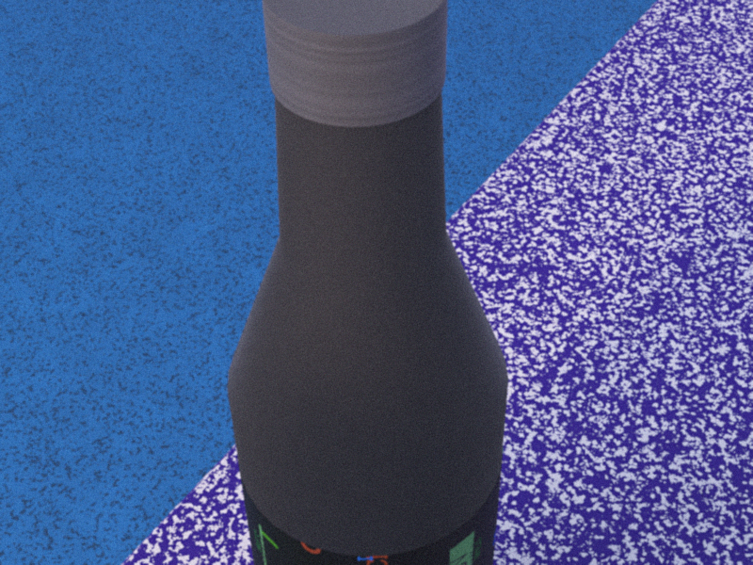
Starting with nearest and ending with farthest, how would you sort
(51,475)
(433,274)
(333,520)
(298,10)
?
(298,10)
(433,274)
(333,520)
(51,475)

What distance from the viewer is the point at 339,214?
0.679 feet

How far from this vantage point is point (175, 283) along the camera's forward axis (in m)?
1.856

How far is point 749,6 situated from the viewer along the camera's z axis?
0.627m

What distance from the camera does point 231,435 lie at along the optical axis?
1635mm

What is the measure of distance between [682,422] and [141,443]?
4.224 ft

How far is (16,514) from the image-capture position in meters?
1.546

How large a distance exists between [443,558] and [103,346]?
1.559 meters

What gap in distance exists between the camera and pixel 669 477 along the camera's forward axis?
0.407 meters

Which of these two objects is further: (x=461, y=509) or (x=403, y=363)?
(x=461, y=509)

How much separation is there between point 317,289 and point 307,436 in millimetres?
31

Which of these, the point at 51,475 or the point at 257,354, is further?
the point at 51,475

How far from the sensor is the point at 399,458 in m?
0.233

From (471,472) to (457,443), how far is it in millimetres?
11

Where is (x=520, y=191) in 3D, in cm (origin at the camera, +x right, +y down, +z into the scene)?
(6.2, -3.9, 51.9)

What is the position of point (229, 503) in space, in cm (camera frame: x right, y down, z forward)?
(-4.9, 7.4, 40.2)

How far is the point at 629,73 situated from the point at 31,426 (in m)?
1.262

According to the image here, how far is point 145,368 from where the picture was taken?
1.728 metres

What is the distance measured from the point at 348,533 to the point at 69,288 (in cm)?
167.4

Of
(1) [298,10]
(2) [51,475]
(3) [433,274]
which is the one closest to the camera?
(1) [298,10]

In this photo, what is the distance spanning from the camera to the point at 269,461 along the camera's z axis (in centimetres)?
24.1

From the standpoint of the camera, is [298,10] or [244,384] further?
[244,384]

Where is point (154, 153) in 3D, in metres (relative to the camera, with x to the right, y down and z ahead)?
(-0.387, -0.224, 2.098)
